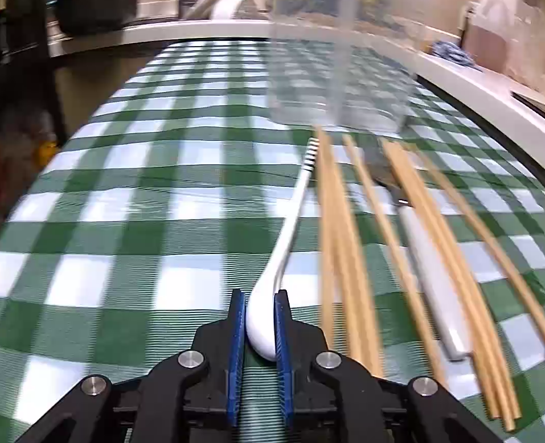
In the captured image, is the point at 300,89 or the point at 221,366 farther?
the point at 300,89

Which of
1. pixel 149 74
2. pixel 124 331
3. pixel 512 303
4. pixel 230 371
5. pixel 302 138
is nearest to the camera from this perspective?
pixel 230 371

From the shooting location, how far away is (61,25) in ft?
1.60

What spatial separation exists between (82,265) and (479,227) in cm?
24.8

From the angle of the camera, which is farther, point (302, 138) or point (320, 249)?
point (302, 138)

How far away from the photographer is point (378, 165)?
0.761 feet

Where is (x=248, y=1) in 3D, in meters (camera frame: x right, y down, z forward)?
(-0.063, -0.614, 0.725)

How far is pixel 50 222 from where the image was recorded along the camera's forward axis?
6.27 inches

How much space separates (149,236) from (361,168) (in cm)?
15.2

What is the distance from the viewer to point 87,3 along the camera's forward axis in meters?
0.46

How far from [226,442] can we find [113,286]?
8.7 cm

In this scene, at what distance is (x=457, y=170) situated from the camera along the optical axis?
0.25m

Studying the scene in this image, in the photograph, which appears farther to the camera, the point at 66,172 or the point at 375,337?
the point at 66,172

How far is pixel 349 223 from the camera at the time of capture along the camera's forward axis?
0.568 ft

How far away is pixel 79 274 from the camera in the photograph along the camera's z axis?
0.441ft

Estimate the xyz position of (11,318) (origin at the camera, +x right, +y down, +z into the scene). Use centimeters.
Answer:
(-12.5, 4.7, 10.7)

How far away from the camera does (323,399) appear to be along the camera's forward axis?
0.07 meters

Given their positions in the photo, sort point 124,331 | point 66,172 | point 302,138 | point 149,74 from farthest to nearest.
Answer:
point 149,74, point 302,138, point 66,172, point 124,331

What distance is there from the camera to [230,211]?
0.590ft

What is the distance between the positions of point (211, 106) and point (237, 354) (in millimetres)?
275

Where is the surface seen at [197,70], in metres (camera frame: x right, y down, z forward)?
(-0.110, -0.224, 0.422)

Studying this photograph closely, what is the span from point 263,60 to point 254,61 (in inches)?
0.71
